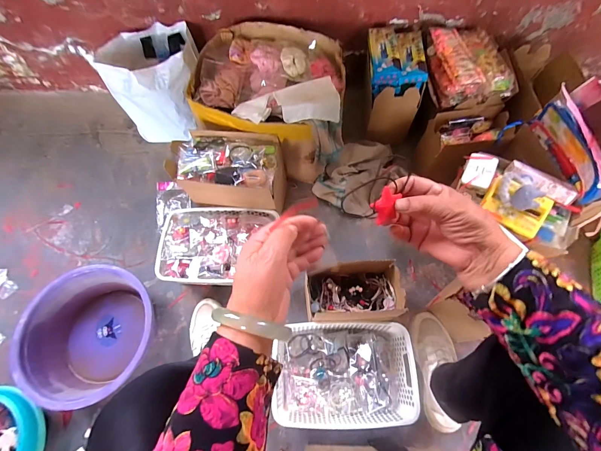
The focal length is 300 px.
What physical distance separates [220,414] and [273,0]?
0.97 metres

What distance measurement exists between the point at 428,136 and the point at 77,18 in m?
1.06

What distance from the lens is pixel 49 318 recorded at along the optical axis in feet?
2.29

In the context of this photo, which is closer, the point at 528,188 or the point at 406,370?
the point at 528,188

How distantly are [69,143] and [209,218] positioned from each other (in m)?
0.63

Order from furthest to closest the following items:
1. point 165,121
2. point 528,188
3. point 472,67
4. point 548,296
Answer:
1. point 165,121
2. point 472,67
3. point 528,188
4. point 548,296

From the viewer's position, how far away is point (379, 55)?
79.8 cm

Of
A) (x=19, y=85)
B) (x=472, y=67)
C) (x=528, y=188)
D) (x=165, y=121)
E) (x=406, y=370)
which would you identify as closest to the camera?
(x=528, y=188)

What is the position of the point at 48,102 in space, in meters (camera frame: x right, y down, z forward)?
(-0.883, -0.431, 1.045)

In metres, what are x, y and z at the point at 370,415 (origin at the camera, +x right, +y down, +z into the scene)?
(0.150, 0.405, 0.634)

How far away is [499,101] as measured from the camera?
0.80 m

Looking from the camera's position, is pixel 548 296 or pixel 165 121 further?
pixel 165 121

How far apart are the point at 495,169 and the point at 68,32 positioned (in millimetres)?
1237

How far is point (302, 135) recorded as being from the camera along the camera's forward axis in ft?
2.35

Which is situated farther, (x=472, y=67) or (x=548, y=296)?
(x=472, y=67)

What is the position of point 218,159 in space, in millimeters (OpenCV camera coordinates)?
(-195, -157, 707)

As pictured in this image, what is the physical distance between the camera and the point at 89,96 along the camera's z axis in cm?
106.2

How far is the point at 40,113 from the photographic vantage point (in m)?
1.03

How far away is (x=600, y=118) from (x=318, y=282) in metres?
0.67

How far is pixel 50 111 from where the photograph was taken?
1038 millimetres

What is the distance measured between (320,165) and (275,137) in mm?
148

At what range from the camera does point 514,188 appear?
61.7 cm

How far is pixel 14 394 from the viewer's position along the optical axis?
0.64 meters
